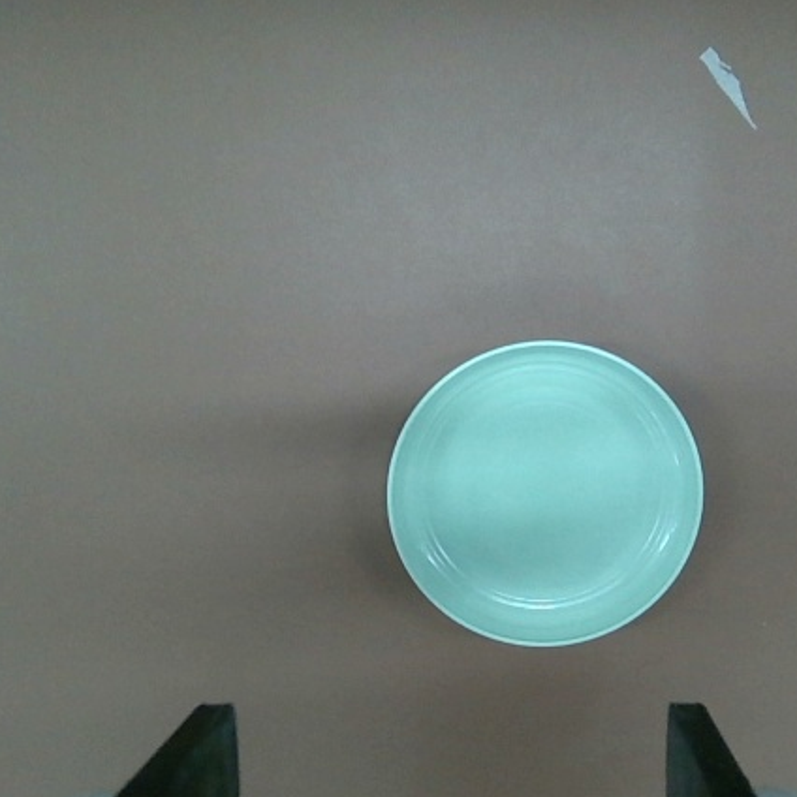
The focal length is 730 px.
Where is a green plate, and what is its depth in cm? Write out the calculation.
Position in the image: (546, 484)
Edge pixels: (388, 494), (702, 494)
Span in the image = 702 − 388 = 314 px
True span ≈ 19.6 cm
Distance from the camera = focal length × true span / span in the image = 730 × 19.6 / 314 = 45.6 cm
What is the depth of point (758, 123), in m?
0.438
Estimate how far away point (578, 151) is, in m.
0.439
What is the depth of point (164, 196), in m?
0.438
